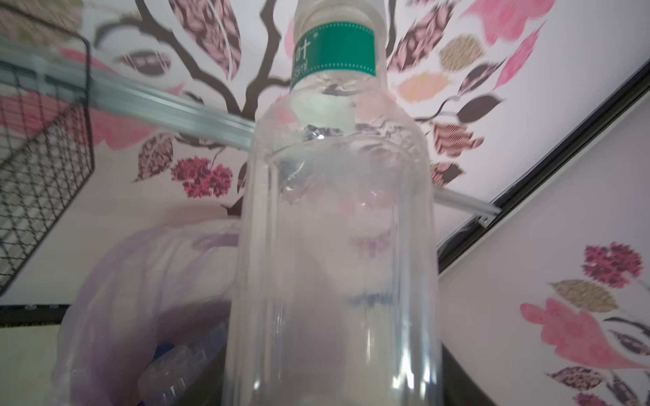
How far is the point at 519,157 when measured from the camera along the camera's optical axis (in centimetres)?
54.6

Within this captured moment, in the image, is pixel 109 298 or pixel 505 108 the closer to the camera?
pixel 109 298

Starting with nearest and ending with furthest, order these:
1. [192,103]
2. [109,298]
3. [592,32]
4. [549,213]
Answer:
[109,298], [192,103], [592,32], [549,213]

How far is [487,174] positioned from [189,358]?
0.694 meters

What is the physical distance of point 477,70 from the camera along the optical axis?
1.201 feet

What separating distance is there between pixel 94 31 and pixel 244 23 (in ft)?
0.468

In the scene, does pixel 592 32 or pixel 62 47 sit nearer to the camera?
pixel 62 47

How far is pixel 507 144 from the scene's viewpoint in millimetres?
504

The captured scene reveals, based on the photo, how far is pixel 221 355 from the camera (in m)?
0.069

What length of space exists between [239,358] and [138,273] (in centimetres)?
26.0

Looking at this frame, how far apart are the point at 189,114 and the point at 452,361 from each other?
30.7 centimetres

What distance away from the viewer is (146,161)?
31.8 centimetres

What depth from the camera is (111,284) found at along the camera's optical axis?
212mm

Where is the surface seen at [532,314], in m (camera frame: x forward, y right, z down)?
(0.551, 0.495, 0.275)

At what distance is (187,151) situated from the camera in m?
0.325

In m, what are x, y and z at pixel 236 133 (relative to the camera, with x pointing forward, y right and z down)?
(0.292, -0.119, -0.073)

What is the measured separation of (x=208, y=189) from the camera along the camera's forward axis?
0.374 m

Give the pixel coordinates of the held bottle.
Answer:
(334, 246)
